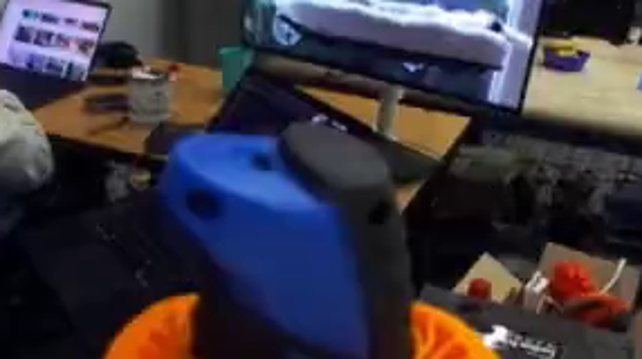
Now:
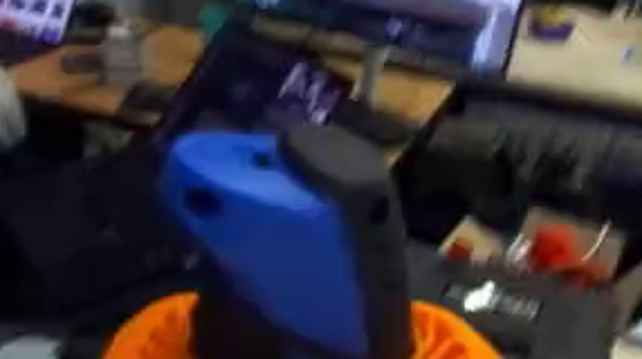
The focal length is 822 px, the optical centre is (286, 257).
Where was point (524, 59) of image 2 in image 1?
[538, 91]
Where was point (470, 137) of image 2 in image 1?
[486, 162]
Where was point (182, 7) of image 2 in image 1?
[200, 50]
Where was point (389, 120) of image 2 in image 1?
[406, 155]
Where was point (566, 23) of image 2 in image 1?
[580, 51]
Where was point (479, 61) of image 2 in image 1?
[494, 98]
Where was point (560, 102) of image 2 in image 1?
[575, 132]
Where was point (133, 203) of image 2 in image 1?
[161, 245]
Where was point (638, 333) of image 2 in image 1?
out of view
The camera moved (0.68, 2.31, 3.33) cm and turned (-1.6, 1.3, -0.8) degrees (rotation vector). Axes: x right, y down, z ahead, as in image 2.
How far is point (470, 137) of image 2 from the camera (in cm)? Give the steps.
Same point in image 1: (486, 162)
Lens distortion: small
Corrected for the turn = (486, 162) rotated by (1.6, -1.3, 0.8) degrees = (468, 142)
Parallax in y = 142 - 137 = 5 px, too small to triangulate
Depth by eye ≈ 260.0 cm
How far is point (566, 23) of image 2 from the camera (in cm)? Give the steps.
Same point in image 1: (580, 51)
Lens distortion: small
Corrected for the turn = (580, 51) rotated by (1.6, -1.3, 0.8) degrees = (564, 32)
Parallax in y = 32 - 23 = 9 px, too small to triangulate
Depth by eye ≈ 227.1 cm
